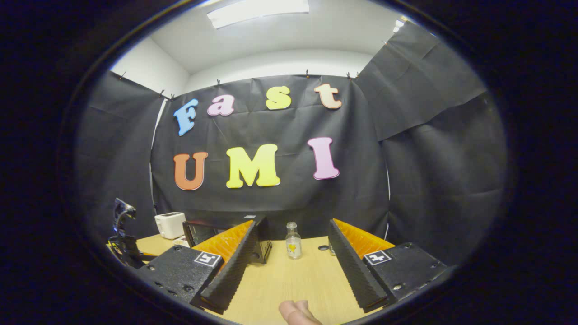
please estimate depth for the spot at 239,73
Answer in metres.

About 1.145 m from the camera.

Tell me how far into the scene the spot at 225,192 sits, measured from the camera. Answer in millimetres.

About 856 mm from the camera.

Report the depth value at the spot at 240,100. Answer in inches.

The spot at 240,100 sits about 38.7 in away.

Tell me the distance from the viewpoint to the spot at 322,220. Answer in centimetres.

It's roughly 81.7 cm from the lens.

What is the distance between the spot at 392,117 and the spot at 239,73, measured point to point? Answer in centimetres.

About 145.0 cm.

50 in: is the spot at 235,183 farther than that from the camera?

Nope

